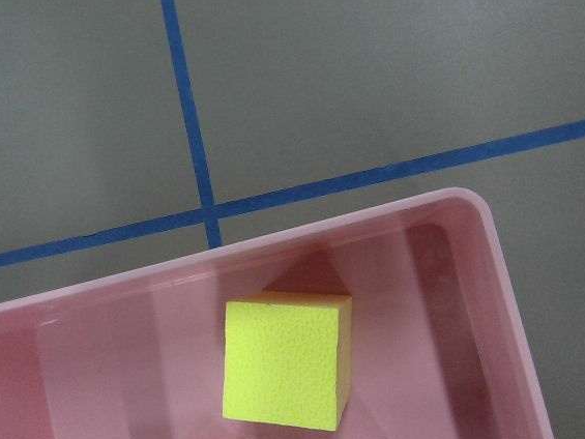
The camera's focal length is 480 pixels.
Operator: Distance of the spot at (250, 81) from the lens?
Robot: Approx. 325 millimetres.
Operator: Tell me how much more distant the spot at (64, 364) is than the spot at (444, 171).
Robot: Approx. 54 millimetres.
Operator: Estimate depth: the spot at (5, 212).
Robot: Approx. 367 millimetres.
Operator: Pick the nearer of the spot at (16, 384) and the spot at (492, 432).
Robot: The spot at (492, 432).
